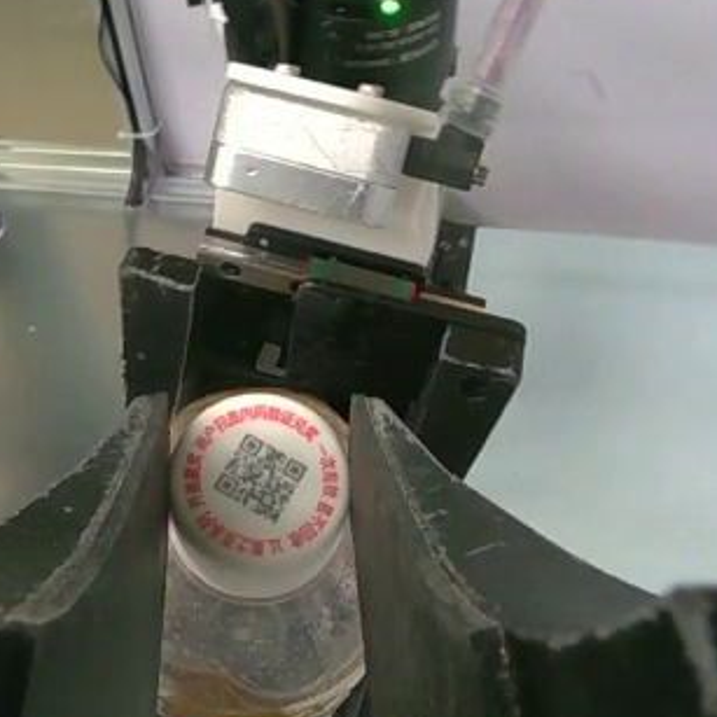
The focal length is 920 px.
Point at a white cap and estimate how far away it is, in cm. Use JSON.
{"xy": [258, 477], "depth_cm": 13.9}
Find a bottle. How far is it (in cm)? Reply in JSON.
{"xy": [265, 652], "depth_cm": 14.8}
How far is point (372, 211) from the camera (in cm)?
20.8
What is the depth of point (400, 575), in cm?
7.7
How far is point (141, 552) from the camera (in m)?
0.085
